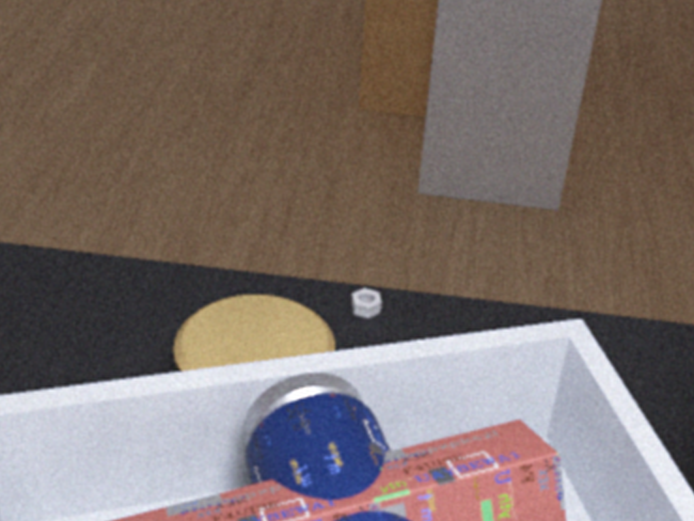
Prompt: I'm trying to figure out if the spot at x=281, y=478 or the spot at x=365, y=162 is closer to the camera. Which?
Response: the spot at x=281, y=478

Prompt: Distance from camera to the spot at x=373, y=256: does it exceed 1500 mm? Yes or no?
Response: yes

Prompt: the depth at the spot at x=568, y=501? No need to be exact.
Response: around 543 mm

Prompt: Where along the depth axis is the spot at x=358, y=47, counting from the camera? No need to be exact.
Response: around 2778 mm

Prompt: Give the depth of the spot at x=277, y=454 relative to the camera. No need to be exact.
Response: around 454 mm

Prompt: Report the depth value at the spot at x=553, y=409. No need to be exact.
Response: around 565 mm

